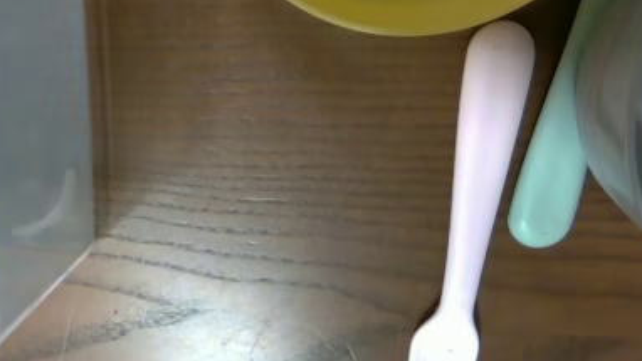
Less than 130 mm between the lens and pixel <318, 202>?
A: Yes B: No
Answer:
B
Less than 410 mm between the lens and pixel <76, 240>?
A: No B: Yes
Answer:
B
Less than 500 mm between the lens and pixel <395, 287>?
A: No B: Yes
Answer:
B
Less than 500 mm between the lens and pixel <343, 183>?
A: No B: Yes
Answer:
B
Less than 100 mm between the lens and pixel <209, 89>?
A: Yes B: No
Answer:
B
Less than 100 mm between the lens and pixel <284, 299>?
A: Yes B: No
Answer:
B
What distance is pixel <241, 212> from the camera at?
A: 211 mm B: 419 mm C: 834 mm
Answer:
A
